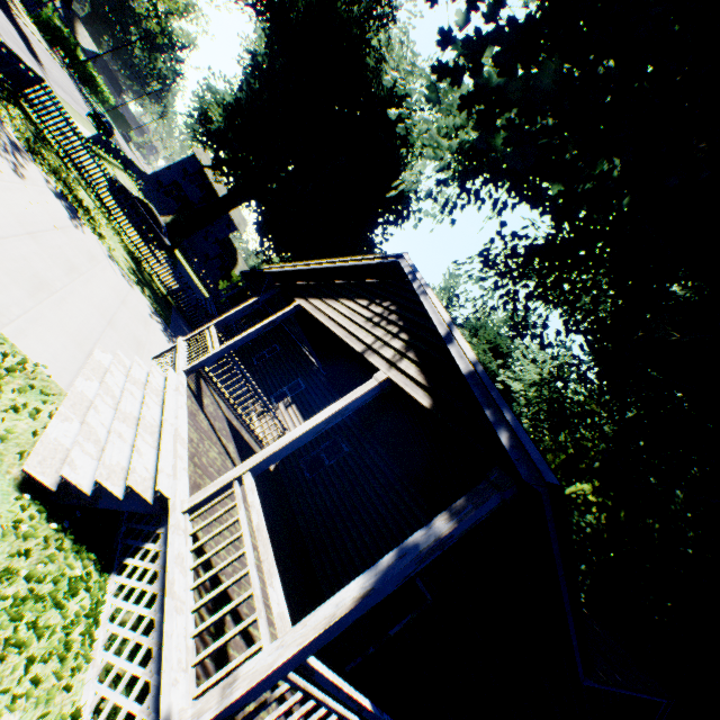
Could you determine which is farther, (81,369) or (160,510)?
(81,369)

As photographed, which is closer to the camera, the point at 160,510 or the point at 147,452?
the point at 160,510

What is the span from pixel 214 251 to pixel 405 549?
54433 mm

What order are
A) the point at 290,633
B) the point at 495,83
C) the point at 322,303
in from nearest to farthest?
the point at 290,633
the point at 495,83
the point at 322,303

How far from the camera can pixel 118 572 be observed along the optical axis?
4773 millimetres

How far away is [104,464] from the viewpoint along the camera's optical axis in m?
4.80

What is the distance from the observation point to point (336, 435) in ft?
41.2

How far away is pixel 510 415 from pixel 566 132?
2.23 m

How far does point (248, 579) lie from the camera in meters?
5.73

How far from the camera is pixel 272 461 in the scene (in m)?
5.20

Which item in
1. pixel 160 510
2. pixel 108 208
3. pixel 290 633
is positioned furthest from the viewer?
pixel 108 208

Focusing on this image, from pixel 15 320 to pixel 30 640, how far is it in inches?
193

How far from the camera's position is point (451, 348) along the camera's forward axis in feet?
14.9

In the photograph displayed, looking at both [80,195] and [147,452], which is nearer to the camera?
[147,452]

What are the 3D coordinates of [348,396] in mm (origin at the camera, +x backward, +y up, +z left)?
(-5496, -558, 180)

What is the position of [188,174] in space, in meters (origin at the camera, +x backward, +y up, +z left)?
(-46.25, 23.78, 22.04)

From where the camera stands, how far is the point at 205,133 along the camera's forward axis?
3275 cm

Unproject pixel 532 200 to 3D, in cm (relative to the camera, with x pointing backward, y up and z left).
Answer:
(-294, 130, -141)

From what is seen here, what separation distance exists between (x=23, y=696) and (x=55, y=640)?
477 millimetres

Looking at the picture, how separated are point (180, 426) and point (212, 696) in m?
4.55

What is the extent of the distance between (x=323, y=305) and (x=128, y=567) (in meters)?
6.22

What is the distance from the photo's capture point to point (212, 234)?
163 ft

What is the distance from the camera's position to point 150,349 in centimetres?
1145
